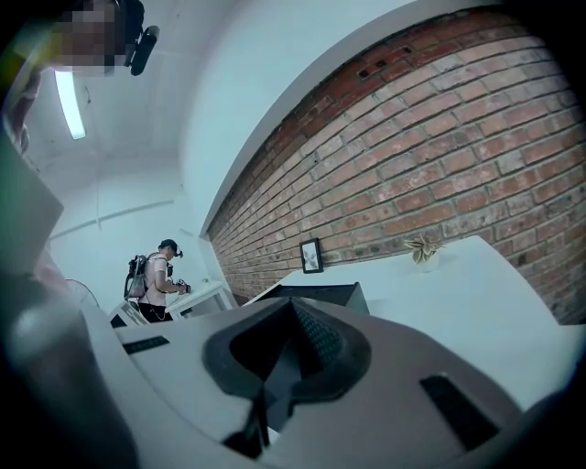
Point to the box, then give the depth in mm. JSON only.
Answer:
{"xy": [320, 296], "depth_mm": 252}

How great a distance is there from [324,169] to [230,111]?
0.64 metres

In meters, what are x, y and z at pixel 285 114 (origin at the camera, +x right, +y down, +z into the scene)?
(-0.036, -0.499, 0.485)

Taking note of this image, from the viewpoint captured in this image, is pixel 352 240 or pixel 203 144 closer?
pixel 352 240

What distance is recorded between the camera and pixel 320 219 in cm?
57.8

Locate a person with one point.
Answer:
(160, 279)

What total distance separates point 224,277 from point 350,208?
203.9cm

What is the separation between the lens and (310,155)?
524 mm

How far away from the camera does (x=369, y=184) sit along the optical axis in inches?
16.30

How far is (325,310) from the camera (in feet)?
0.28

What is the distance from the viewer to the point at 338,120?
0.41 metres

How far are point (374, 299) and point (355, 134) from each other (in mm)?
500

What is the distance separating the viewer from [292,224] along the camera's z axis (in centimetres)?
69.7

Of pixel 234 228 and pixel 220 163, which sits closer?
pixel 220 163

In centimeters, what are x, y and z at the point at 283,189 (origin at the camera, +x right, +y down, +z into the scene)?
(-5.2, -21.5, 67.5)

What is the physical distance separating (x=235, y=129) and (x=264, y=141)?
6.54 inches

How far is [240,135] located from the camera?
569 mm

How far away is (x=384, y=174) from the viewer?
1.226ft

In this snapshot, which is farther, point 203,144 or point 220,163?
point 203,144
